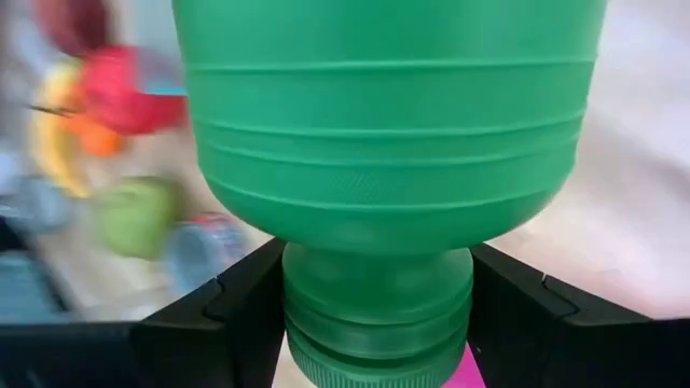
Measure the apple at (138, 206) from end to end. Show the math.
True span ≈ 7.6 cm
Endpoints: (138, 177), (138, 257)
Span in pixels = 257 − 177 = 80 px
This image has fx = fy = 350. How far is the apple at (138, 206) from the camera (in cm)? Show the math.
Depth = focal length × true span ÷ span in pixels = 350 × 7.6 ÷ 80 = 33.2 cm
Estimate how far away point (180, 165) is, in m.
0.359
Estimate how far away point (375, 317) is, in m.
0.070
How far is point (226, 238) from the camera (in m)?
0.319
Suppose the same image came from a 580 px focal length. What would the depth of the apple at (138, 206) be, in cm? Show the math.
Depth = focal length × true span ÷ span in pixels = 580 × 7.6 ÷ 80 = 55.1 cm
